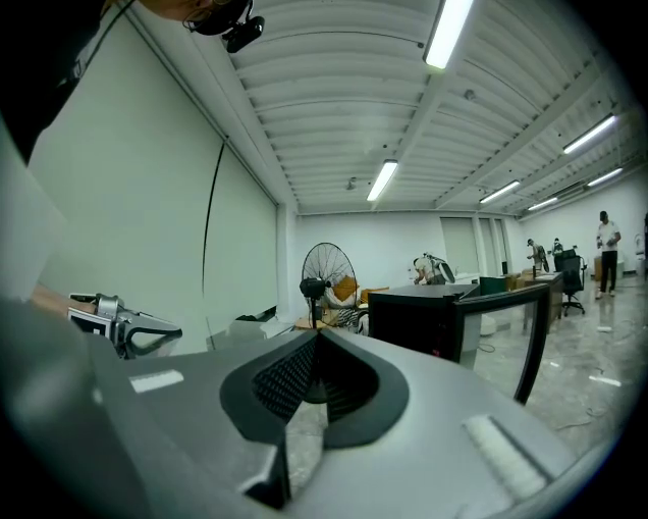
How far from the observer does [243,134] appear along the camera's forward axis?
4.472ft

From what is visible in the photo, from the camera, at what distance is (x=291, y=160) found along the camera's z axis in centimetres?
242.7

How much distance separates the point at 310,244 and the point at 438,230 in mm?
4132

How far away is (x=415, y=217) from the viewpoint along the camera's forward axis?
438.6 centimetres

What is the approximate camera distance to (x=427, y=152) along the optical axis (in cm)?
217.3

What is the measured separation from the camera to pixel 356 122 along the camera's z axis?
1.71m

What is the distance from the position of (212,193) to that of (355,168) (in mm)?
2570

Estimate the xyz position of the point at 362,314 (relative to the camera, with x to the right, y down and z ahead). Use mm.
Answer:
(753, 1085, 2915)

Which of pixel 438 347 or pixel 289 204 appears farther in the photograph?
pixel 289 204

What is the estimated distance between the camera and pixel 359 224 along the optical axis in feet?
14.60

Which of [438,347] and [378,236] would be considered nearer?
[438,347]

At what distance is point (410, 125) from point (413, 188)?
2109mm

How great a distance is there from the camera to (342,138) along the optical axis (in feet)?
6.54

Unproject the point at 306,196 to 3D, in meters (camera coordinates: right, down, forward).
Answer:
(-0.454, -1.627, 3.770)

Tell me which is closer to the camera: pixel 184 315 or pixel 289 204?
pixel 184 315

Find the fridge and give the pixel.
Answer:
[420,319]

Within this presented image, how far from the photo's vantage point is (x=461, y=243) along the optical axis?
424.2cm

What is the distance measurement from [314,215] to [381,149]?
2.72 metres
